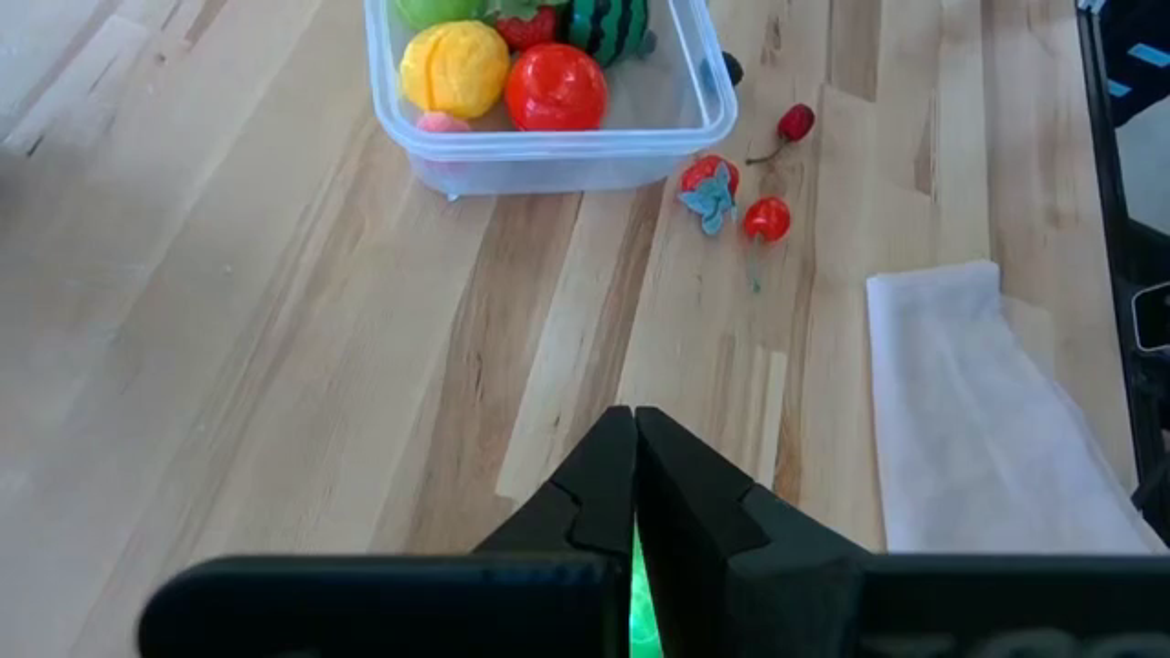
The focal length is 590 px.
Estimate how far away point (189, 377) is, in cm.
25.0
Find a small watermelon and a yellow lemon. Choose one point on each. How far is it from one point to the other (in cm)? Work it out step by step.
Small watermelon: pixel (591, 30), depth ≈ 33.0 cm
Yellow lemon: pixel (452, 72), depth ≈ 30.7 cm
Difference across the image ≈ 8.0 cm
Depth difference = 33.0 - 30.7 = 2.3 cm
Straight-line distance = √(difference across the image² + depth difference²) = √(8.0² + 2.3²) = 8.3 cm
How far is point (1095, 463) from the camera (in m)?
0.330
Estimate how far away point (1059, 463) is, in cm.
32.6
